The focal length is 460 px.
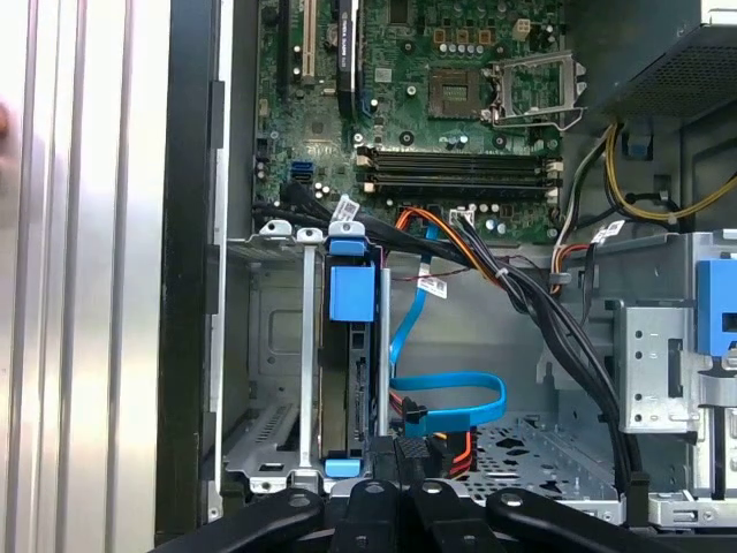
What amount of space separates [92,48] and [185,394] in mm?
342

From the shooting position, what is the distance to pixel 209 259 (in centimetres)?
20.6

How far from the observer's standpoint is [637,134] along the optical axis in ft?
1.232

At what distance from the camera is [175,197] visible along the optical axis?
20.2 cm

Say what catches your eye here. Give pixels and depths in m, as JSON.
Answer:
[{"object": "disk", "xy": [344, 345], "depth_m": 0.223}]

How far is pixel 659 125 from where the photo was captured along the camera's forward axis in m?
0.358

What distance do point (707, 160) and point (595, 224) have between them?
0.300ft

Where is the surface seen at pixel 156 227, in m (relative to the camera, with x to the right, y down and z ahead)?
(-0.175, -0.046, 0.377)

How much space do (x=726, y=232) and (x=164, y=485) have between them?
11.19 inches

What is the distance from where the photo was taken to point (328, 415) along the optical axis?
0.735 ft

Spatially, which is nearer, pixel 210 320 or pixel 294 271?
pixel 210 320

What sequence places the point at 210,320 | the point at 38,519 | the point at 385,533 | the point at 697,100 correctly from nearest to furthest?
the point at 385,533 → the point at 210,320 → the point at 697,100 → the point at 38,519

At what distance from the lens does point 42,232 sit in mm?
373

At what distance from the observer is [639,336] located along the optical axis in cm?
21.8

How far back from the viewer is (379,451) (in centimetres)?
15.6

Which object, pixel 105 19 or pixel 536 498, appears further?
pixel 105 19

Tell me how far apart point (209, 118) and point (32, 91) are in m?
0.284

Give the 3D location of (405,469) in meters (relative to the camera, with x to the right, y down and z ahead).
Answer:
(0.012, 0.058, 0.141)
